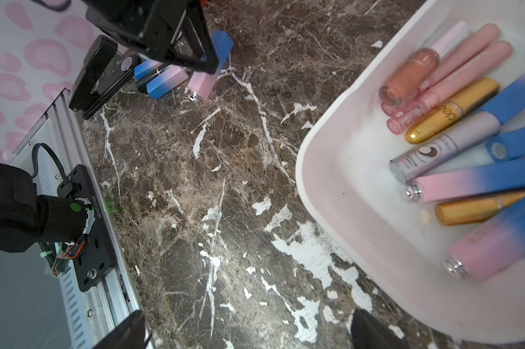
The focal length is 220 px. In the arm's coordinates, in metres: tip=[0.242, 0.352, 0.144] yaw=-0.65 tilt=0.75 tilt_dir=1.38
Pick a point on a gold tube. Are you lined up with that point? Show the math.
Gold tube: pixel (472, 210)
Where the gripper would land if it went straight down: (299, 259)
Offset right in the image: about 0.136 m
Offset up in the image: about 0.043 m
Image right, in the arm's axes = (cos(yaw), sin(yaw)) = (cos(-0.65), sin(-0.65)) = (0.796, -0.605)
Image up, in the arm's axes = (-sin(yaw), cos(yaw)) = (0.605, 0.796)
Move = offset right * image right + offset up * image up = 0.136 * (0.796, -0.605) + 0.043 * (0.605, 0.796) = (0.134, -0.048) m
Target = tip + move = (0.242, 0.352) + (0.134, -0.048) = (0.376, 0.304) m
Length of the move = sqrt(0.134^2 + (-0.048)^2) = 0.142 m
Lined up (within 0.02 m)? 0.142 >= 0.02, so no
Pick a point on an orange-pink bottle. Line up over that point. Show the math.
Orange-pink bottle: pixel (421, 64)
Where the gripper would land if it went straight down: (299, 259)
Offset right in the image: about 0.114 m
Offset up in the image: about 0.158 m
Image right, in the arm's axes = (cos(yaw), sin(yaw)) = (cos(-0.65), sin(-0.65)) = (0.796, -0.605)
Image up, in the arm's axes = (-sin(yaw), cos(yaw)) = (0.605, 0.796)
Move = offset right * image right + offset up * image up = 0.114 * (0.796, -0.605) + 0.158 * (0.605, 0.796) = (0.186, 0.057) m
Target = tip + move = (0.242, 0.352) + (0.186, 0.057) = (0.428, 0.409) m
Length of the move = sqrt(0.186^2 + 0.057^2) = 0.195 m
Already lined up (within 0.02 m)? 0.195 >= 0.02, so no
